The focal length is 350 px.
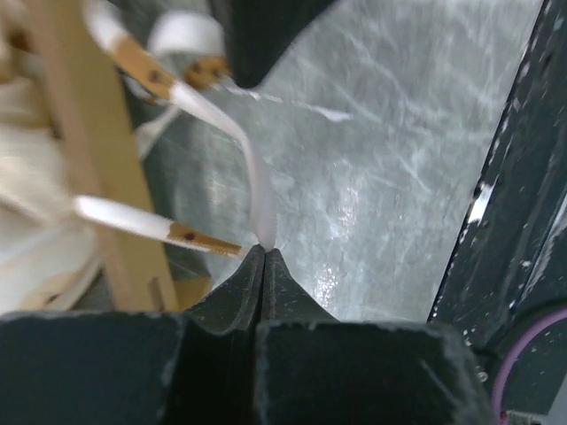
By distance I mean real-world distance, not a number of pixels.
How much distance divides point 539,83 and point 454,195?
91 mm

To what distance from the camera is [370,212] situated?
25.8cm

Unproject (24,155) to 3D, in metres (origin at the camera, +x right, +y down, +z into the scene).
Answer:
(-0.105, -0.024, 0.140)

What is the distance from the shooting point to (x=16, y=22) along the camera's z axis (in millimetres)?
145

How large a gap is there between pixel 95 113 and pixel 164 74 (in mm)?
48

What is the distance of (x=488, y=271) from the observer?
0.880 feet

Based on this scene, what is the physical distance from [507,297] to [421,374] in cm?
29.8

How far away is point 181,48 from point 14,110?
7.8 cm

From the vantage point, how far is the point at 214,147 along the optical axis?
24.6cm

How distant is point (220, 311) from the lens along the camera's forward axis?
0.081m

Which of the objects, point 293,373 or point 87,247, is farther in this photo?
point 87,247

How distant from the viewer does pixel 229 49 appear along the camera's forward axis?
0.125 meters

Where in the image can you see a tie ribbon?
(252, 168)

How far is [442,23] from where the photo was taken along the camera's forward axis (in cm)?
22.6

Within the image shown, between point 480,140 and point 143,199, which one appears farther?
point 480,140

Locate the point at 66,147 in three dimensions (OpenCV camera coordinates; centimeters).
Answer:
(-9.3, -2.9, 14.8)

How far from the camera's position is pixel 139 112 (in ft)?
0.789

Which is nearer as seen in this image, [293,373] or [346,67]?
[293,373]
